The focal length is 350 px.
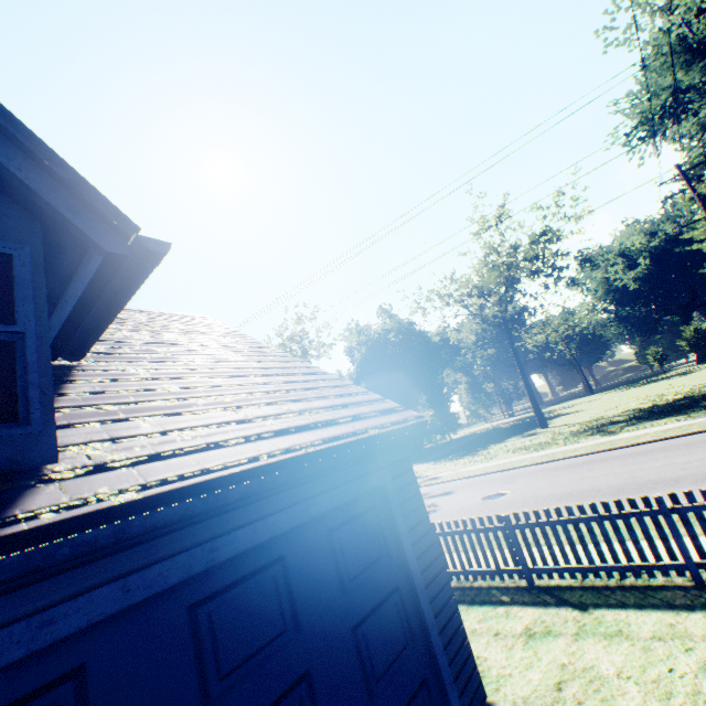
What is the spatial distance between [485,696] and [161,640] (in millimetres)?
4339

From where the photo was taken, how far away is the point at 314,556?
3451mm

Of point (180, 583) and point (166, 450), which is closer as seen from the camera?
point (180, 583)

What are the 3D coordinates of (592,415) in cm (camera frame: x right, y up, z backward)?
(2192, -569, -3225)

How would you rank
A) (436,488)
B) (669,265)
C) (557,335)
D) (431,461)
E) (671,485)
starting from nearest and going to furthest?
1. (671,485)
2. (436,488)
3. (431,461)
4. (669,265)
5. (557,335)

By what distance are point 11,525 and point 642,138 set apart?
136ft

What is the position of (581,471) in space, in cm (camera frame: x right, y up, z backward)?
(898, -465, -1384)

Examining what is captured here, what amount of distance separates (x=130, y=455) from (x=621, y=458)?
56.1 ft

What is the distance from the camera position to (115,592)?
223 centimetres

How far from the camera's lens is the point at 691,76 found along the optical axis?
26938 mm

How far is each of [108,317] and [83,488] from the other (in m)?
1.95

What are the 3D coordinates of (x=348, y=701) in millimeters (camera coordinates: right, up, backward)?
(-44, -3095, -3139)

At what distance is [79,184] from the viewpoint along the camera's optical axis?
2664mm

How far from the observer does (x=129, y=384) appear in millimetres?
4008

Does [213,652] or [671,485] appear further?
[671,485]

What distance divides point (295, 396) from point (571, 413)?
148 ft

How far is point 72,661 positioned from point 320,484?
219cm

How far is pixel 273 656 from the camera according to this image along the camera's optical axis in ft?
9.25

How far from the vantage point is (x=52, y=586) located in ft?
6.70

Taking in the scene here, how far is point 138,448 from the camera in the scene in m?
2.83

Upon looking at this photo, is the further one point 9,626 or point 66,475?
point 66,475

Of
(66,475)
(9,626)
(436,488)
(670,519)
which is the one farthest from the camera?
(436,488)

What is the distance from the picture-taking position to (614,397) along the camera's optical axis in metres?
44.4
